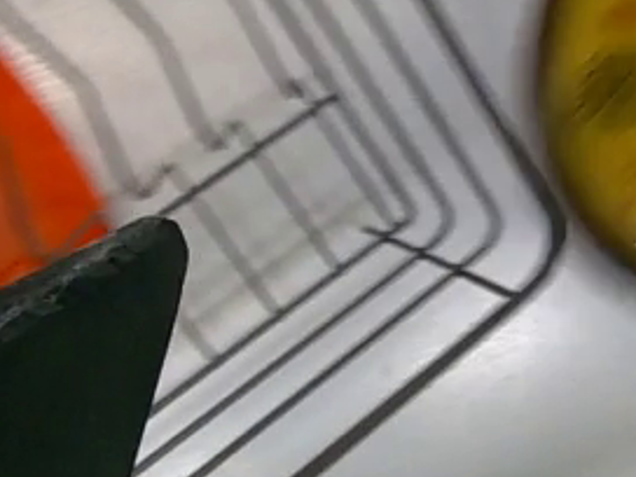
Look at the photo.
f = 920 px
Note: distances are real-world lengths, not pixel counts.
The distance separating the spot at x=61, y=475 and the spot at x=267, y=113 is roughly 28.6 cm.
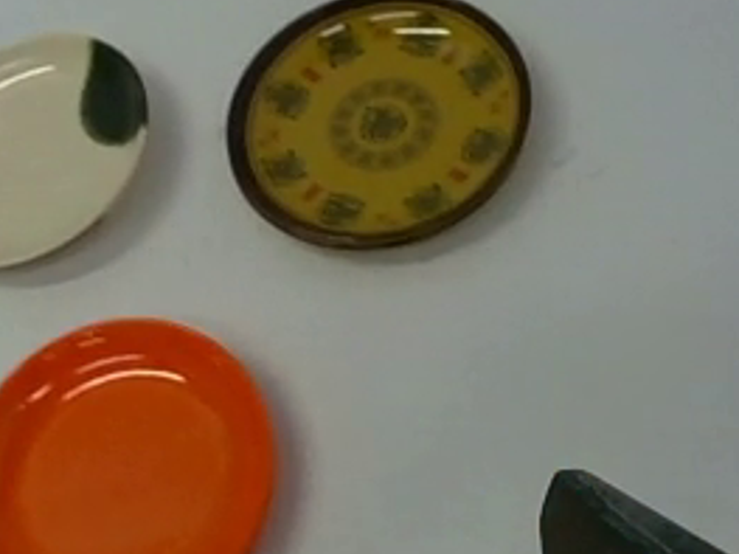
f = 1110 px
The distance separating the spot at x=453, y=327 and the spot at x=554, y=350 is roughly 4.7 cm.
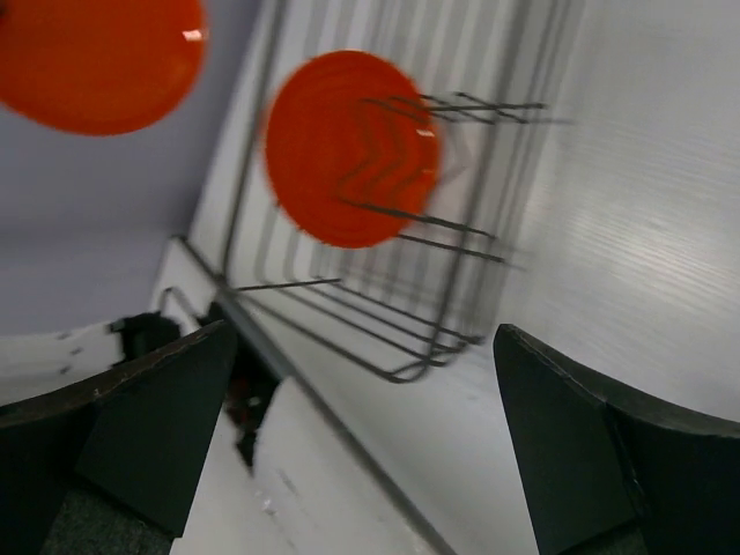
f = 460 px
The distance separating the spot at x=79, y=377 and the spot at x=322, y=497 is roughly 26.3 cm.
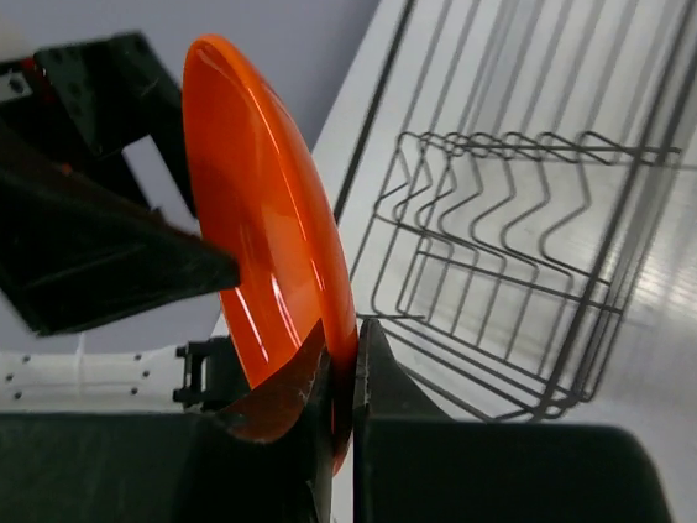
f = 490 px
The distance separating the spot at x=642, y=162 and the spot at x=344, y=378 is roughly 32.4 cm.
